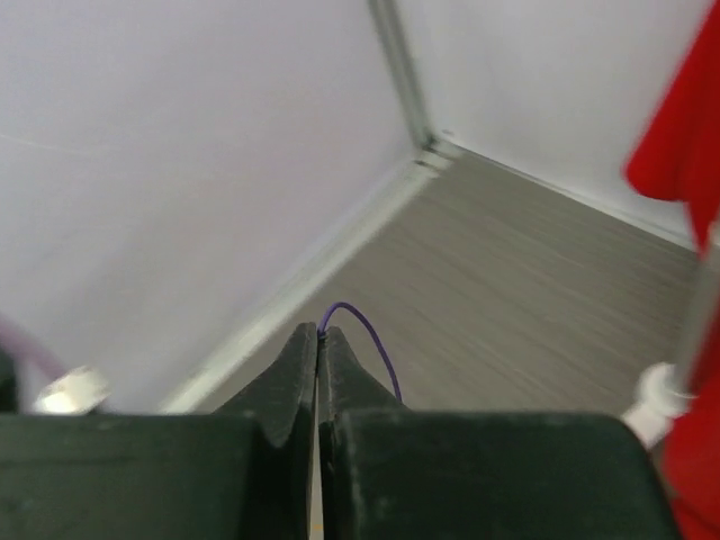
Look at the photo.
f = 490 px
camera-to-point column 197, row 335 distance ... 28.6 inches
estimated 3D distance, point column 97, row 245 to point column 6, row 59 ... 8.4 inches
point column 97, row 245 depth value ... 21.9 inches
